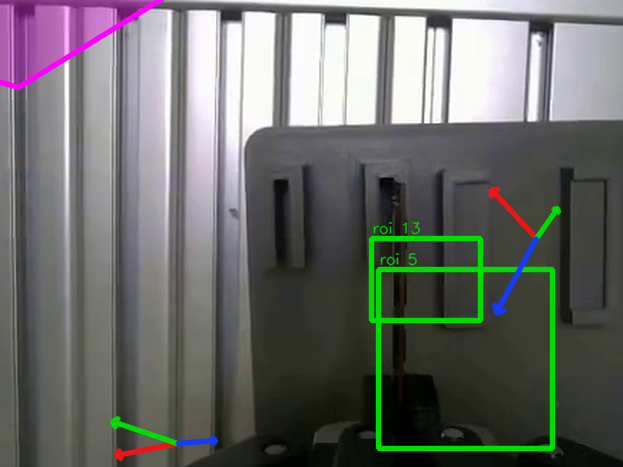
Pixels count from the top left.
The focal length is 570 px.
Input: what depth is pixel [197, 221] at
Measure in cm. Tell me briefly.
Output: 22.5 cm.
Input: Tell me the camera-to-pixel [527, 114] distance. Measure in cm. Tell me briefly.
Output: The camera is 21.3 cm from pixel [527, 114].
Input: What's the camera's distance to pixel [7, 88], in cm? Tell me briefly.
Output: Pixel [7, 88] sits about 22.4 cm away.
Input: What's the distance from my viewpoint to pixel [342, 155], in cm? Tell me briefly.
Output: About 20.9 cm.
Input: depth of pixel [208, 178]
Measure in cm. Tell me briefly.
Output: Somewhere near 22.3 cm.
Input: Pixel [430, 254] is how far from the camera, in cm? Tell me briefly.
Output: Somewhere near 21.0 cm.
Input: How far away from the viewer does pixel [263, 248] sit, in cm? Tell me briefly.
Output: 21.3 cm.
